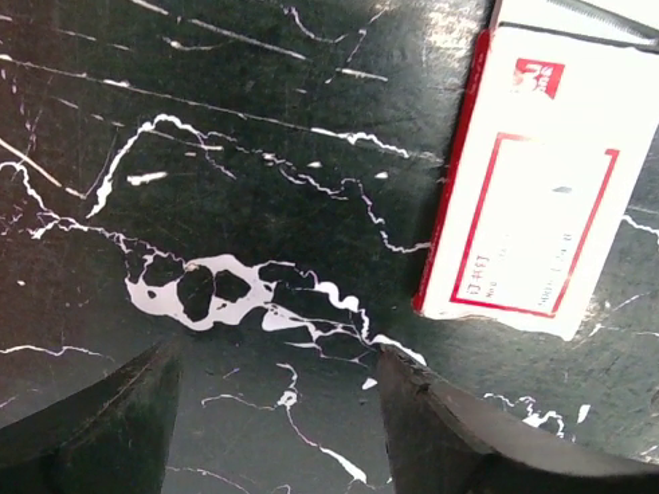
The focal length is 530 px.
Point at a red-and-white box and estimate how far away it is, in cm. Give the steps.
Position in the image: (569, 86)
Endpoints: (463, 105), (640, 168)
Size in the image = sqrt((640 - 463)**2 + (168 - 105)**2) = 188 px
Physical size ~ 4.1 cm
Distance = focal length * physical size / size in the image = 530 * 4.1 / 188 = 11.6 cm
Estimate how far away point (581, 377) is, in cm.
14.7
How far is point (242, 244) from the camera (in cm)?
14.6
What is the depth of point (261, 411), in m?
0.166
